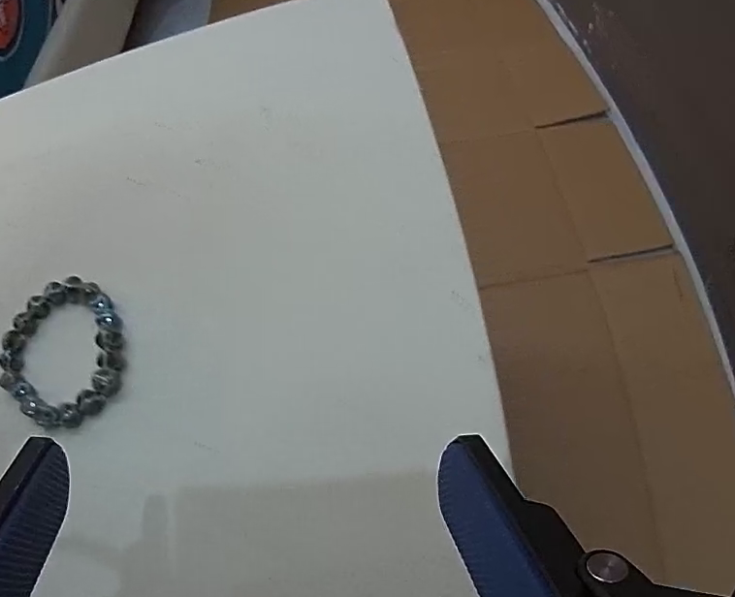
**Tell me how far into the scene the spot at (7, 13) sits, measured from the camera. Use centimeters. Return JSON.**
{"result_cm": 63.4}

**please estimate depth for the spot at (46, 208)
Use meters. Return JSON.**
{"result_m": 0.265}

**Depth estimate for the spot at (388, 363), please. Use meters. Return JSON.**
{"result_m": 0.190}

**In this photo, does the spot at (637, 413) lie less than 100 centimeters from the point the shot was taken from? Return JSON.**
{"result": true}

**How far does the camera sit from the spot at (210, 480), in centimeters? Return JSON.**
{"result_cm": 17.7}

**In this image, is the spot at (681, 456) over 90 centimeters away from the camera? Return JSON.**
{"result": false}

